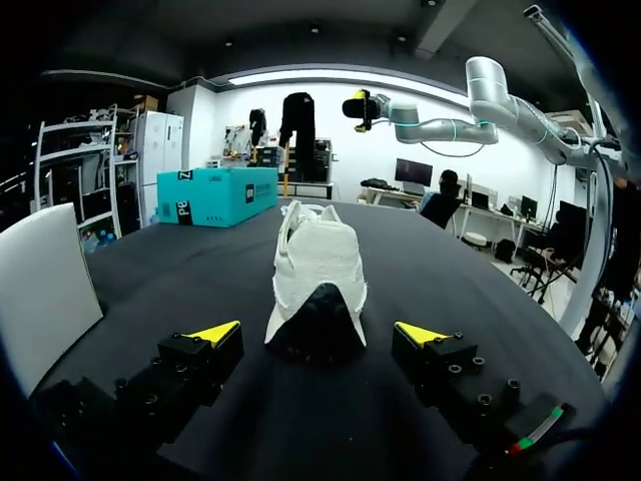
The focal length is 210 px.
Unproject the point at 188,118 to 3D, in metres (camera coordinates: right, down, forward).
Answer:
(-2.170, -2.122, 2.569)

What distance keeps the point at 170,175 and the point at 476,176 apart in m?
4.04

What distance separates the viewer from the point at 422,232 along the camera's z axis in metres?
0.62

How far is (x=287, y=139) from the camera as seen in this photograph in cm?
207.5

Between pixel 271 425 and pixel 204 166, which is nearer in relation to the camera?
pixel 271 425

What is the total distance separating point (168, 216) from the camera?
0.52 meters

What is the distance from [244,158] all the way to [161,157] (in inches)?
56.25

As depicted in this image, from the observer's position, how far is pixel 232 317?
209 millimetres

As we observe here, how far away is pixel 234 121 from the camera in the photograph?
3116 millimetres

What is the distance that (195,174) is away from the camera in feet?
1.55

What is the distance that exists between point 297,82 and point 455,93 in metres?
2.55

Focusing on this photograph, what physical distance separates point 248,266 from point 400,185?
123.39 inches

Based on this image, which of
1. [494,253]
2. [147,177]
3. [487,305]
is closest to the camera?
[487,305]

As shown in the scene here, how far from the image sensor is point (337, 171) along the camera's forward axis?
315.4 centimetres

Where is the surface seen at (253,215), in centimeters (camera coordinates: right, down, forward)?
(-21.0, -9.6, 65.9)

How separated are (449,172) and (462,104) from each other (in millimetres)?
2022

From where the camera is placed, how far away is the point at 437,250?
47.0cm

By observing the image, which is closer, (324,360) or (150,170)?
(324,360)

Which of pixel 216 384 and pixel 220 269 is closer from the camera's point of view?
pixel 216 384

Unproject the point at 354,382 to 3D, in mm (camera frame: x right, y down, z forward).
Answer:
(29, 110, 144)

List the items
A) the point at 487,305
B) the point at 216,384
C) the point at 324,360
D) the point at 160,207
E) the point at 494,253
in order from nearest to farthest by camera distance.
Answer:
the point at 216,384, the point at 324,360, the point at 487,305, the point at 160,207, the point at 494,253

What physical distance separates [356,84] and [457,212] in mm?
2652

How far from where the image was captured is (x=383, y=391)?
0.440 feet
